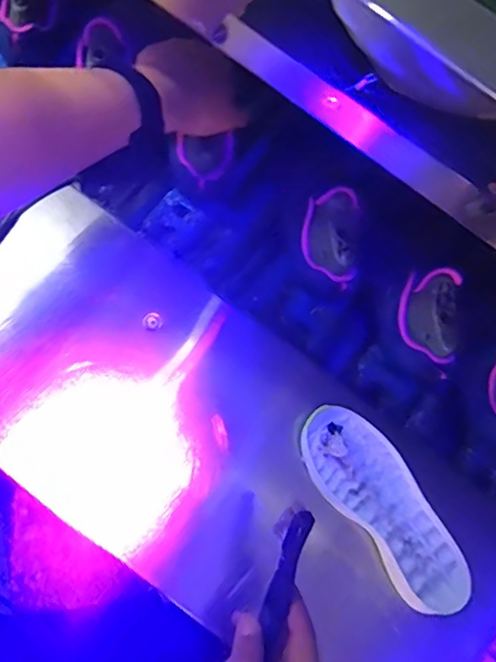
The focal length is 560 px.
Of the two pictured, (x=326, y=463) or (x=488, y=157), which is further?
(x=488, y=157)

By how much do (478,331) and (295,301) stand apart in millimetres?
206

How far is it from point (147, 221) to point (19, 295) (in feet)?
0.706

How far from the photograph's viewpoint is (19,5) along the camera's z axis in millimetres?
545

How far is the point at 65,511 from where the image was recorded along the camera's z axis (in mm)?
639

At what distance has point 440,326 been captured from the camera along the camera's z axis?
54.8 cm

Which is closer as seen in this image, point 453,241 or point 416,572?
point 416,572

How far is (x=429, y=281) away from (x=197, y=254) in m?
0.244

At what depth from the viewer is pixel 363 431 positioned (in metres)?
0.539

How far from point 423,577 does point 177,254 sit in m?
0.390

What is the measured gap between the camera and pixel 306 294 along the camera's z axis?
618 millimetres

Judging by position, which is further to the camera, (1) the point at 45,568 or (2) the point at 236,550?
(1) the point at 45,568

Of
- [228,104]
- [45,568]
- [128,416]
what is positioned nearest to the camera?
[228,104]

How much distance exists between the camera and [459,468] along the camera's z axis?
24.04 inches

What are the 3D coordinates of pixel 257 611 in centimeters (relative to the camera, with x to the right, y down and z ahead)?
(0.7, 20.7, 43.2)

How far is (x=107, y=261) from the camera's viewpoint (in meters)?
0.712

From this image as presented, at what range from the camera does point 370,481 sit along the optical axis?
1.753 ft

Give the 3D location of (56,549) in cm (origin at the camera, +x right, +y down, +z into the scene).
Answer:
(-39.0, 44.0, 116.1)

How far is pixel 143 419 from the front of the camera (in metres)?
0.951

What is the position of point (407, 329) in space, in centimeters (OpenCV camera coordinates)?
(15.8, -0.2, 55.9)

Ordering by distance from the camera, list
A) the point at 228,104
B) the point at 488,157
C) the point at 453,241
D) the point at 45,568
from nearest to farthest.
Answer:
the point at 228,104 → the point at 488,157 → the point at 453,241 → the point at 45,568

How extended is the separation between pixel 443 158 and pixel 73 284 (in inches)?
18.61

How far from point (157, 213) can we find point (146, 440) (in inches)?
16.79
